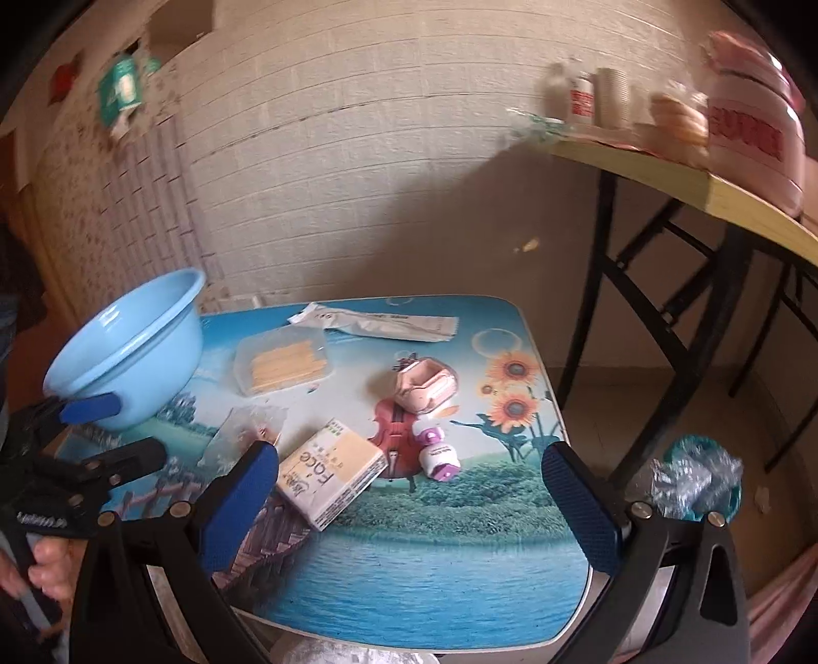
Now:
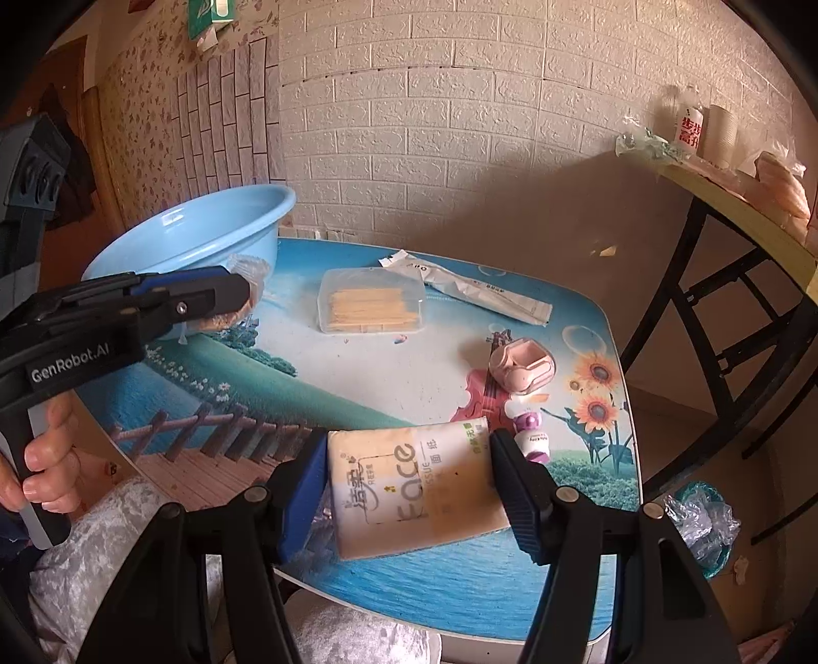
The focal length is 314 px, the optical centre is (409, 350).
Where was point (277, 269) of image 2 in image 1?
[207, 347]
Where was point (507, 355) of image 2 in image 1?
[403, 379]
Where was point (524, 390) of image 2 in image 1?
[426, 408]
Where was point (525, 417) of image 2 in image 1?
[424, 433]
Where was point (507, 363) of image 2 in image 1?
[404, 387]
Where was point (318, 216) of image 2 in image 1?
[251, 283]
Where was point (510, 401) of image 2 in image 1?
[418, 421]
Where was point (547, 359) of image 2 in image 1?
[444, 372]
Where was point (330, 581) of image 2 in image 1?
[275, 610]
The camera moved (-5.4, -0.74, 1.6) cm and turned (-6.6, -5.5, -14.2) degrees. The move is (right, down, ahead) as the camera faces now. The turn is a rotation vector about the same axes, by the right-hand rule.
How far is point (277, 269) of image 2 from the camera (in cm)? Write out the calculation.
Match in image 1: (207, 347)
Lens distortion: too large to triangulate
Estimated depth ≈ 34.3 cm
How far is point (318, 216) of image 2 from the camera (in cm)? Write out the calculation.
Match in image 1: (251, 283)
Lens distortion: too large to triangulate
Estimated depth ≈ 85.7 cm
